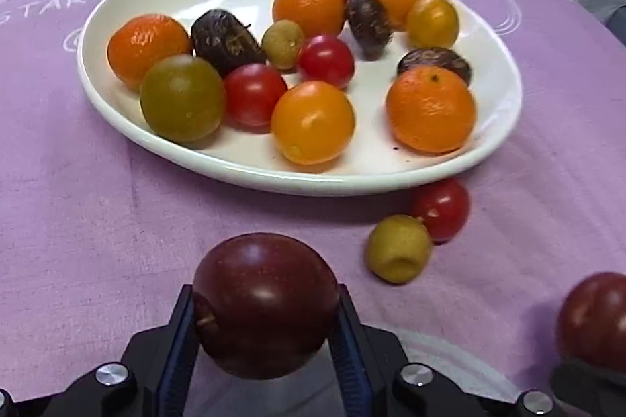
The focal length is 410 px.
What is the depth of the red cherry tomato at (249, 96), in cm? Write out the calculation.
Real span ≈ 3.0 cm
Endpoints: (235, 122), (266, 65)
Span in pixels = sqrt((266 - 235)^2 + (122 - 65)^2) = 65 px
Depth = focal length * real span / span in pixels = 410 * 3.0 / 65 = 18.9 cm
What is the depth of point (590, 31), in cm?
31.3
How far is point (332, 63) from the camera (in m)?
0.200
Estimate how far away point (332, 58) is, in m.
0.199
